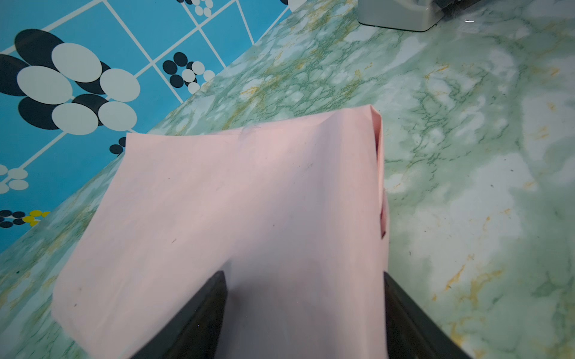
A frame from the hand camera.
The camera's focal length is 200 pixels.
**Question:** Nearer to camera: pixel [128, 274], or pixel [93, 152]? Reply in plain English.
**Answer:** Between pixel [128, 274] and pixel [93, 152], the one more in the foreground is pixel [128, 274].

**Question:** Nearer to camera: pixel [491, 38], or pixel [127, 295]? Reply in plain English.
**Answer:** Between pixel [491, 38] and pixel [127, 295], the one more in the foreground is pixel [127, 295].

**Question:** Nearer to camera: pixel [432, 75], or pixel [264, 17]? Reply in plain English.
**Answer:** Between pixel [432, 75] and pixel [264, 17], the one more in the foreground is pixel [432, 75].

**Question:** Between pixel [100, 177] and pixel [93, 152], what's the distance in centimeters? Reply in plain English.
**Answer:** Pixel [100, 177] and pixel [93, 152] are 7.0 cm apart.

